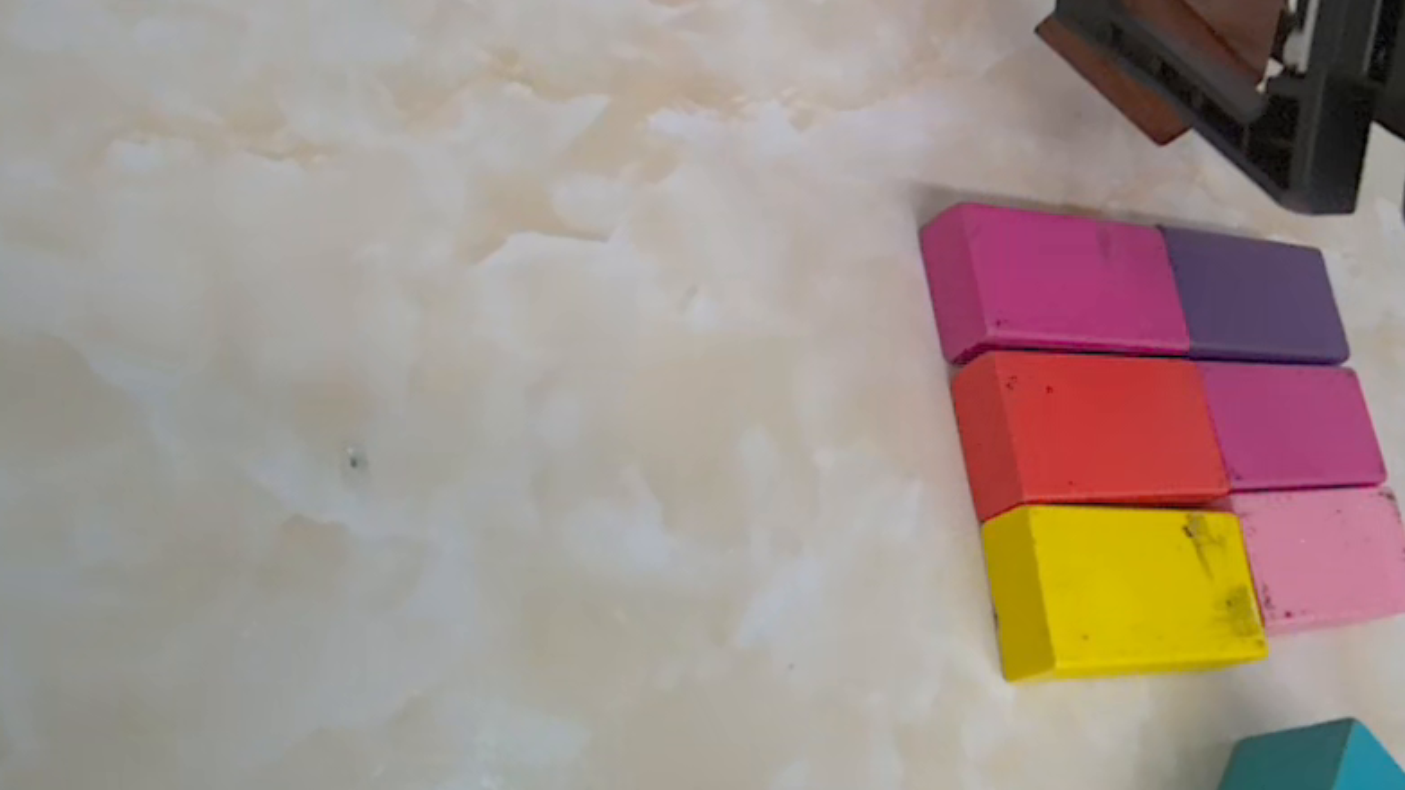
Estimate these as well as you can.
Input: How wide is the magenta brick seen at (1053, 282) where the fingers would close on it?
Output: The magenta brick seen at (1053, 282): about 2.9 cm.
